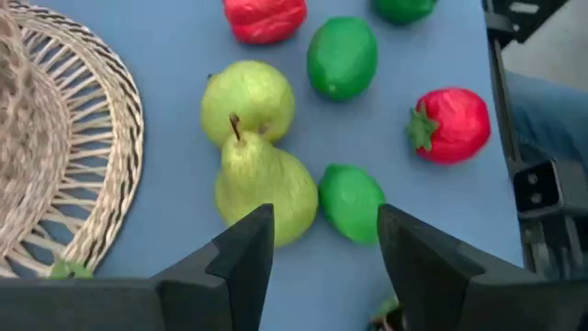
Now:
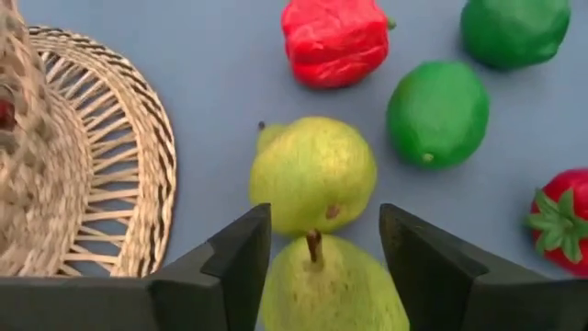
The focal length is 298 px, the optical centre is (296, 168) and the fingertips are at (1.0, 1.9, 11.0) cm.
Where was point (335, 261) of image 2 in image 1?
[254, 141]
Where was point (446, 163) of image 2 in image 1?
[346, 90]
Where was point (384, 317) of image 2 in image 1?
[294, 183]
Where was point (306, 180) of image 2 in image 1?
[238, 103]
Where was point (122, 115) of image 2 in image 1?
[90, 75]
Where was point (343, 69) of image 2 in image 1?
[271, 27]
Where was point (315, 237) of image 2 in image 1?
[235, 119]
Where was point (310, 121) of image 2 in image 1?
[240, 63]
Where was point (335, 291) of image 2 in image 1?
[254, 158]
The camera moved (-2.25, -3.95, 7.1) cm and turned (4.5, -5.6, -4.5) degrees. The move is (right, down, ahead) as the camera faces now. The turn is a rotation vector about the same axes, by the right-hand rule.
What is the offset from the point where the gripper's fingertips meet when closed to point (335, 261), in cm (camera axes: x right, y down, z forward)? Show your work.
Match in image 1: (254, 141)
Lens distortion: small
Without the rotation = (254, 141) rotated by (-4.5, 5.6, 4.5) degrees = (285, 163)
Shift in y = 163 - 261 = -98 px
Pixels from centre = 163 - 168 = -5 px
Depth = (focal length · move down - pixels from centre · move ahead) / shift = (298 · (-3.95) - (-5) · 7.1) / (-98) = (-1177.1 - (-35.5)) / (-98) = -1141.6 / (-98) = 11.6 cm
Right of the camera = (x - centre x) · depth / focal length = (335 - 296) · 11.6 / 298 = 1.5 cm
Down from the camera = (y - centre y) · depth / focal length = (261 - 168) · 11.6 / 298 = 3.6 cm
From the fingertips = (right, down, depth) - fingertips = (1.5, 3.6, 11.6) - (1.0, 1.9, 11.0) = (0.5, 1.7, 0.6) cm
Is that point where the fingertips would close? no
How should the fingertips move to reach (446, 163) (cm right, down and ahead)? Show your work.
Match in image 1: (346, 90)
Lens distortion: small
Without the rotation = (346, 90) rotated by (-4.5, 5.6, 4.5) degrees = (381, 118)
Shift in x = 381 - 446 = -65 px
Pixels from centre = 381 - 296 = 85 px
Depth = (focal length · move right - pixels from centre · move ahead) / shift = (298 · (-2.25) - 85 · 7.1) / (-65) = (-670.5 - 603.5) / (-65) = -1274 / (-65) = 19.6 cm
Right of the camera = (x - centre x) · depth / focal length = (446 - 296) · 19.6 / 298 = 9.9 cm
Down from the camera = (y - centre y) · depth / focal length = (163 - 168) · 19.6 / 298 = -0.3 cm
From the fingertips = (right, down, depth) - fingertips = (9.9, -0.3, 19.6) - (1.0, 1.9, 11.0) = (8.9, -2.2, 8.6) cm
Is that point where the fingertips would close? no
